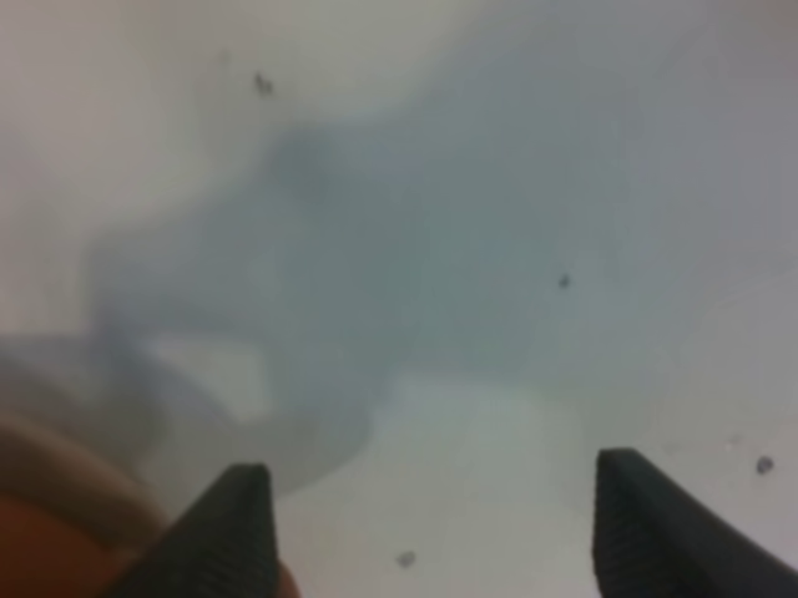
Find how much the teapot near (x=50, y=530) is above or below the end effector axis, per the wrist camera. Report lengths in cm. Digits only. Count up as positive.
-2.8
